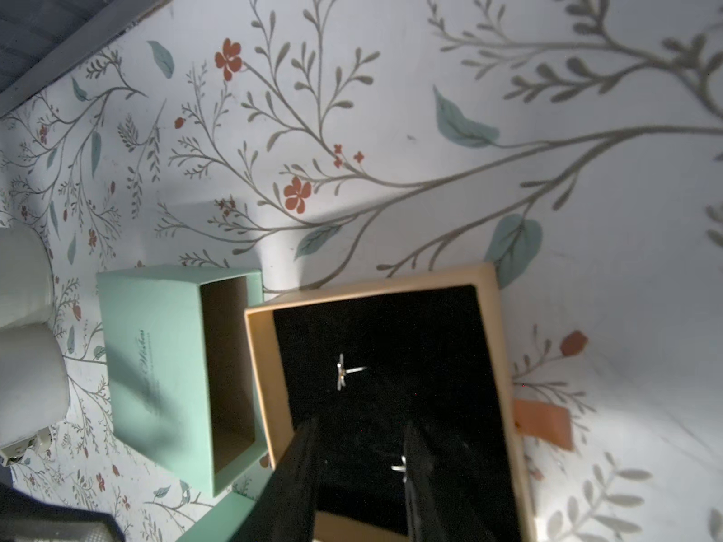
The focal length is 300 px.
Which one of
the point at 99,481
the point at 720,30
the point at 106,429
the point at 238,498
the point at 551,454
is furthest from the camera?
the point at 99,481

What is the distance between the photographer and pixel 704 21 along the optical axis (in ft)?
0.237

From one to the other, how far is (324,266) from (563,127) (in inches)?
3.82

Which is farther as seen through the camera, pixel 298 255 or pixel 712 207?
pixel 298 255

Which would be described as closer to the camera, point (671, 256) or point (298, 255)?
point (671, 256)

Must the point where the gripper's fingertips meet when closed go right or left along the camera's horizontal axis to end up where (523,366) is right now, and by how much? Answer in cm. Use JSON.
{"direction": "right", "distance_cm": 5.2}

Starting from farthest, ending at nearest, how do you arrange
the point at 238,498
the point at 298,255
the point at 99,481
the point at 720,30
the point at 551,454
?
the point at 99,481, the point at 238,498, the point at 298,255, the point at 551,454, the point at 720,30

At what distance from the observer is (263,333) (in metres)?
0.132

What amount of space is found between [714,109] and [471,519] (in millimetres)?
106

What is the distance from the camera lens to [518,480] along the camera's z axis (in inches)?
3.84

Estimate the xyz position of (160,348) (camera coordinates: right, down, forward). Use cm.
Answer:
(-9.3, 3.3, 14.2)

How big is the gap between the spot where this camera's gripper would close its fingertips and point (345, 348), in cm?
3.5

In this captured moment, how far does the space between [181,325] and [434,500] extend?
0.383ft

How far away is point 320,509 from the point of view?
0.063 metres

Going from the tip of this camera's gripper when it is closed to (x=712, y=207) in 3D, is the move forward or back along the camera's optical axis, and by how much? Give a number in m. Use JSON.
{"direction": "back", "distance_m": 0.020}

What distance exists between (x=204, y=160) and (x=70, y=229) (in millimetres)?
185

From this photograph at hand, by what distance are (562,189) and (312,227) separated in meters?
0.094

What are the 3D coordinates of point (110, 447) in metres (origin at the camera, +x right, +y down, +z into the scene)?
(-0.217, 0.143, 0.266)

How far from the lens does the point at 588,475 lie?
0.095m

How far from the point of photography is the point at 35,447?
0.339 m

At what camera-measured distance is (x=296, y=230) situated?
141 millimetres

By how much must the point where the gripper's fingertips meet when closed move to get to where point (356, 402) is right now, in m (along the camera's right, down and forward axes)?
(-0.003, 0.001, 0.030)

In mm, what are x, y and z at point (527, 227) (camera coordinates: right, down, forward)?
(53, -13, 96)

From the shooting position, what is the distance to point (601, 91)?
3.27 inches

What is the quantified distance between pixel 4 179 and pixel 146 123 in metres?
0.277

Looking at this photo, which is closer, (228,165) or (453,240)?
(453,240)

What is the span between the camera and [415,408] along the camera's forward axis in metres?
0.115
